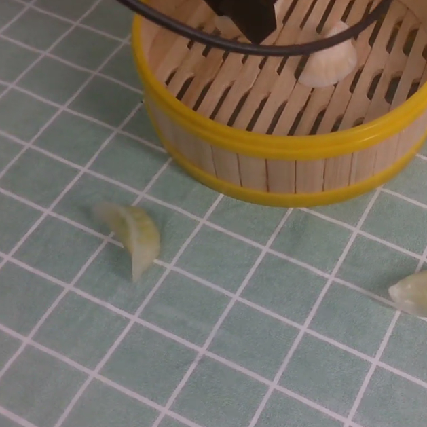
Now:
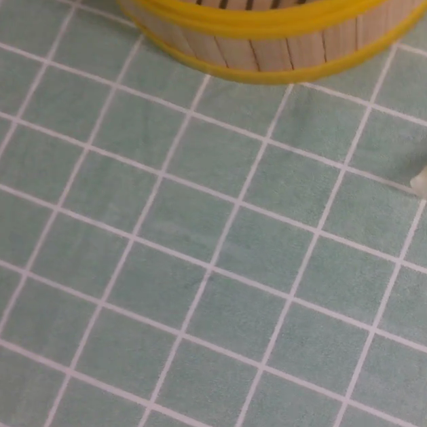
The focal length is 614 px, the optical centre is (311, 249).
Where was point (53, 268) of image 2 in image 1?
[54, 338]
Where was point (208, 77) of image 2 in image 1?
[221, 195]
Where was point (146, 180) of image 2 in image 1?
[155, 271]
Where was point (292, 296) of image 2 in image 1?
[275, 384]
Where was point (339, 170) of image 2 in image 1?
[327, 279]
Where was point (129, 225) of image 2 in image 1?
[132, 308]
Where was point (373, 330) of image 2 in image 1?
[348, 423]
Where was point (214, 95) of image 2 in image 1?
[225, 210]
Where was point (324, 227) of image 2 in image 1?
[310, 326]
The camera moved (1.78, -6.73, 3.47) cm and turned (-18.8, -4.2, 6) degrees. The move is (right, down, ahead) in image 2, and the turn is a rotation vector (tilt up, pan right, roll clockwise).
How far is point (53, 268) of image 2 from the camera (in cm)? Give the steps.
Same point in image 1: (54, 338)
Lens distortion: small
Corrected for the turn = (54, 338) rotated by (18.8, 4.2, -6) degrees = (106, 159)
Disparity in y = 159 - 268 = -109 px
Pixels from centre = 159 - 249 = -90 px
Depth = (focal length * move down - pixels from centre * move ahead) / disparity = (614 * (-6.73) - (-90) * 3.47) / (-109) = (-4132.22 - (-312.3)) / (-109) = -3819.92 / (-109) = 35.0 cm
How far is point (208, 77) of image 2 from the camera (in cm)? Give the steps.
Same point in image 1: (221, 195)
Lens distortion: small
Corrected for the turn = (221, 195) rotated by (18.8, 4.2, -6) degrees = (244, -12)
Disparity in y = -12 - 77 = -89 px
Pixels from centre = -12 - 249 = -261 px
Depth = (focal length * move down - pixels from centre * move ahead) / disparity = (614 * (-6.73) - (-261) * 3.47) / (-89) = (-4132.22 - (-905.67)) / (-89) = -3226.55 / (-89) = 36.3 cm
